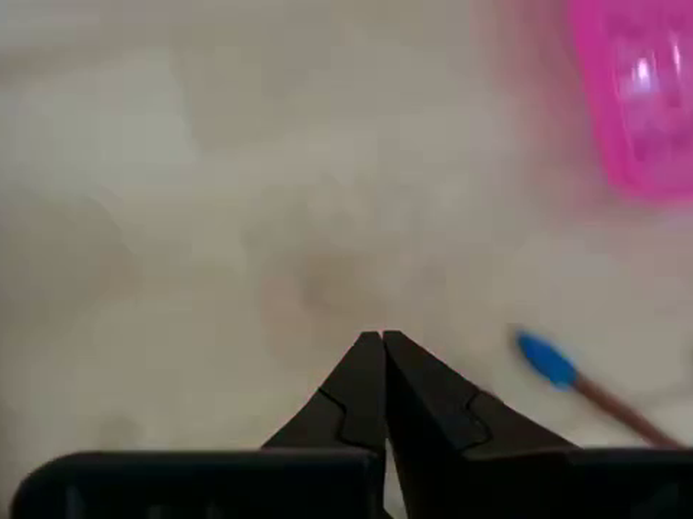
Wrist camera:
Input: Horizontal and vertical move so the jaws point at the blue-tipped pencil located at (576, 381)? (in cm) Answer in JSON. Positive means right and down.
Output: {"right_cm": 9.5, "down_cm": 6.1}
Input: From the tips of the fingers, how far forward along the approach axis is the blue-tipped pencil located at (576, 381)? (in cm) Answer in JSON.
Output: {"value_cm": 7.6}
